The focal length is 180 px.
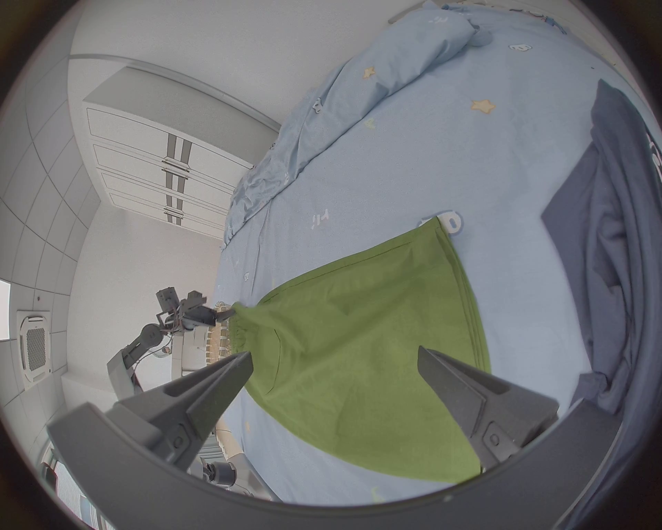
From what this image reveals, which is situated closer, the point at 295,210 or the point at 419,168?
the point at 419,168

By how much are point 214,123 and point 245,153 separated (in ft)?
1.131

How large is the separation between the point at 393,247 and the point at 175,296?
0.527 metres

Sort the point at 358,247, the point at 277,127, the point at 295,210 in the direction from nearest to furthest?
the point at 358,247
the point at 295,210
the point at 277,127

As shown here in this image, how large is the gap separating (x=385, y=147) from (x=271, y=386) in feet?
1.531

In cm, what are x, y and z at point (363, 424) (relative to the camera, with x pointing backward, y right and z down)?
(-15.6, 3.8, 17.5)

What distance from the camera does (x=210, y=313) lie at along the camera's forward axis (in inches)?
15.88

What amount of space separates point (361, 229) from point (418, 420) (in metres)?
0.247

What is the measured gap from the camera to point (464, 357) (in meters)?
0.126

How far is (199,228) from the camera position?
78.17 inches

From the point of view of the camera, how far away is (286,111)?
3.759 ft

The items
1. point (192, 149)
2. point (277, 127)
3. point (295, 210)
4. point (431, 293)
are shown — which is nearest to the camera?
point (431, 293)

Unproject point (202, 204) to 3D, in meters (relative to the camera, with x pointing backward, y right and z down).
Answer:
(-1.520, -1.282, -0.615)

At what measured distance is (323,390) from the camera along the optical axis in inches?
8.06

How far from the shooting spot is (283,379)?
0.882 ft

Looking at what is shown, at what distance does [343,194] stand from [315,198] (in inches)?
3.67

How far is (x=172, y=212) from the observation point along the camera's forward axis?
1612mm

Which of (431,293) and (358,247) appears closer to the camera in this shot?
(431,293)

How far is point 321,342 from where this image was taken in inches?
9.56

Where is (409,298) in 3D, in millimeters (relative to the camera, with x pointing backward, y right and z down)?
(-181, 85, 35)

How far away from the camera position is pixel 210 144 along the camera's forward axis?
0.906 m

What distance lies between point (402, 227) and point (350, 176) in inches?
6.49

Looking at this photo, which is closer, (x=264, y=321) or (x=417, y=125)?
(x=417, y=125)
